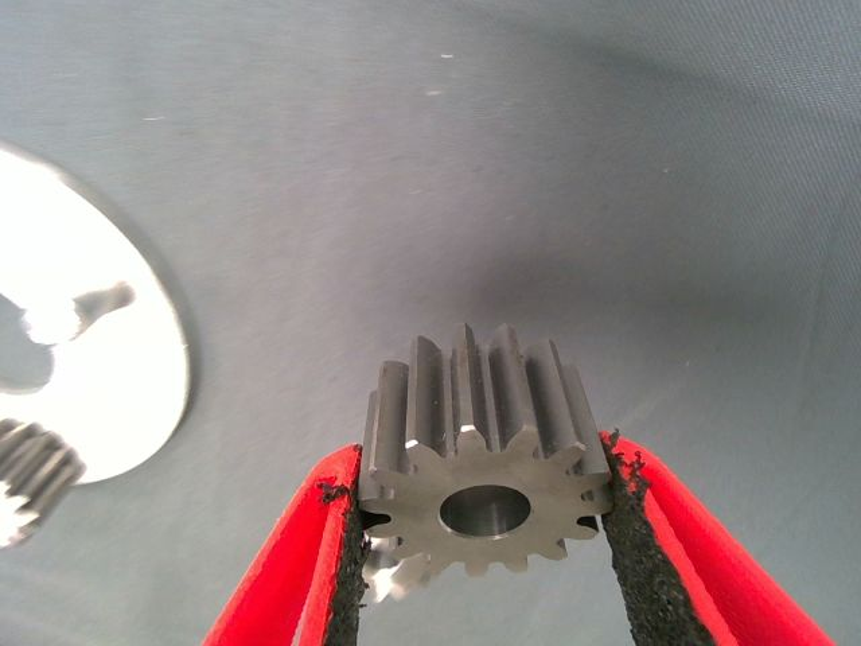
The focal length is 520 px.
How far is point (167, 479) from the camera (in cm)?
21.7
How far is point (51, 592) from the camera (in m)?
0.26
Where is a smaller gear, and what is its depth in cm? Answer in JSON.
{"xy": [486, 471], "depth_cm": 7.8}
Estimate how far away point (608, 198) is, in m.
0.16
